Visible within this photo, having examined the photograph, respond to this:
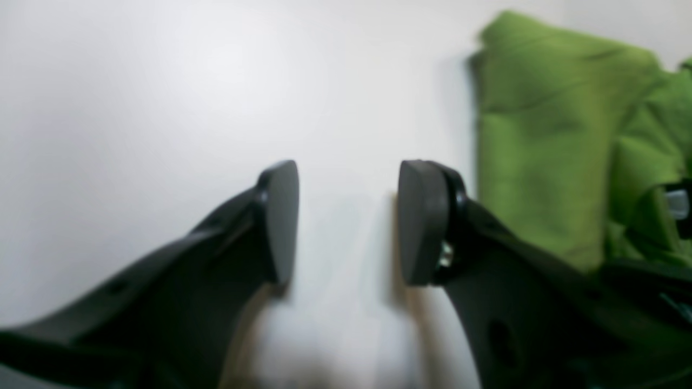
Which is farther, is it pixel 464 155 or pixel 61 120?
pixel 464 155

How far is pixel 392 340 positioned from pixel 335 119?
107mm

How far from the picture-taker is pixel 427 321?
0.142m

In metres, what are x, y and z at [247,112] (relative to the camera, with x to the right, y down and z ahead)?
(-0.045, -0.037, 0.127)

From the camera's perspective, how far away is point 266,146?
0.419ft

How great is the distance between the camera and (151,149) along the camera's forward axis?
0.384 ft

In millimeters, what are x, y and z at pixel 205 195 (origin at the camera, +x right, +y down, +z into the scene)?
(-60, -1, 120)

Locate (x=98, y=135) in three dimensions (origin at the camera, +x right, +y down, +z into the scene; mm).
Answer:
(-98, -24, 112)

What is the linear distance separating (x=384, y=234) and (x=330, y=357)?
0.060 meters

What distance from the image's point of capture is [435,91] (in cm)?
14.9

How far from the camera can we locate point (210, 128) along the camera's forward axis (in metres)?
0.123

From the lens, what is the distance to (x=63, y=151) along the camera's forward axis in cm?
10.9

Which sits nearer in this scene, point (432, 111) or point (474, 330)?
point (474, 330)

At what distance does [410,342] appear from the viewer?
14.0 cm

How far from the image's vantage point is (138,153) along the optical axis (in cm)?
11.6

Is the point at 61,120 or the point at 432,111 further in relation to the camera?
the point at 432,111

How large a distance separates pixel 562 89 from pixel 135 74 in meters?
0.190

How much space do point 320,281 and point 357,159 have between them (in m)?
0.058

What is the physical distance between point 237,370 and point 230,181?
0.078 m

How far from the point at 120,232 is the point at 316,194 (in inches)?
3.05

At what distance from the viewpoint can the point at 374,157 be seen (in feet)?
0.458
